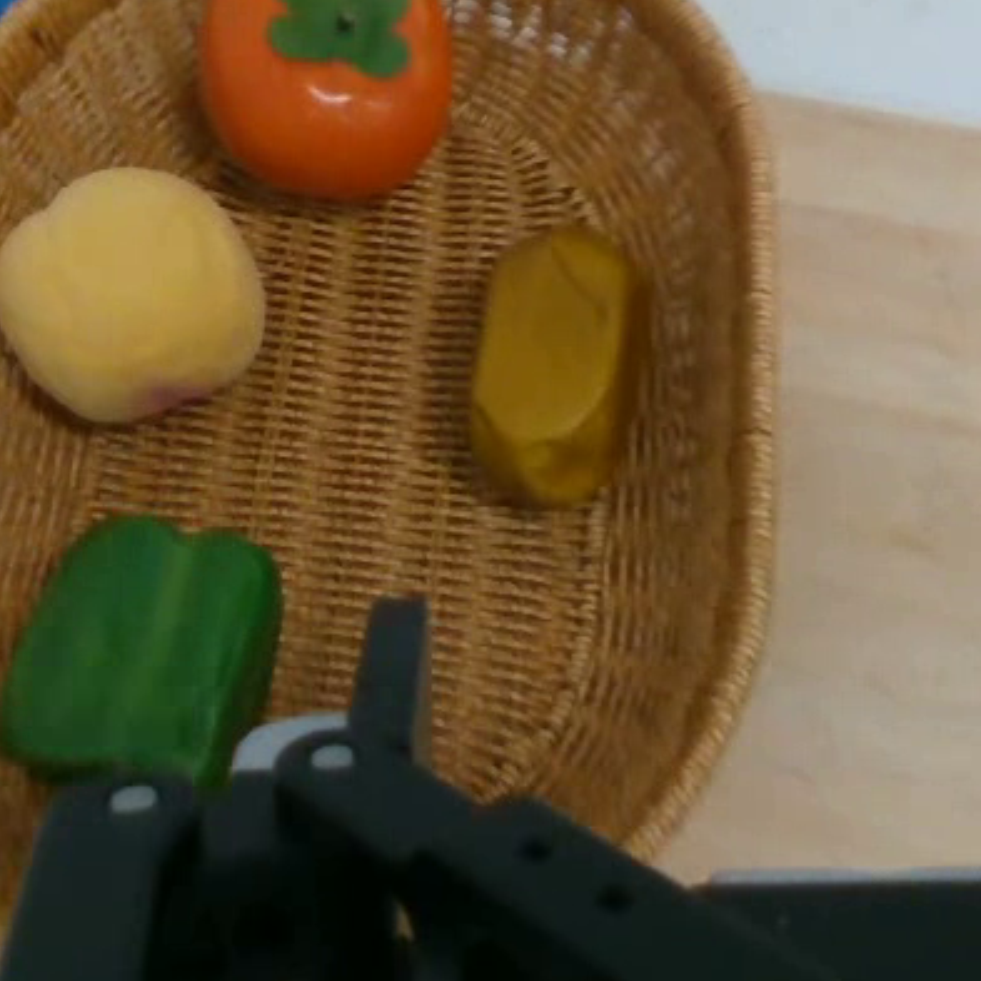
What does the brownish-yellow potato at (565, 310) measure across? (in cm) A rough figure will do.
approximately 5 centimetres
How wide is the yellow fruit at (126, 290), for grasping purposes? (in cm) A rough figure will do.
approximately 8 centimetres
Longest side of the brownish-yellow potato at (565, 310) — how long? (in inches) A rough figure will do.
approximately 3 inches
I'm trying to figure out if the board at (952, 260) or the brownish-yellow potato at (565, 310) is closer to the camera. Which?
the brownish-yellow potato
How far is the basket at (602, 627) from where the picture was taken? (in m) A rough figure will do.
approximately 0.47 metres
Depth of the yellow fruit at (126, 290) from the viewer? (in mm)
approximately 448 millimetres
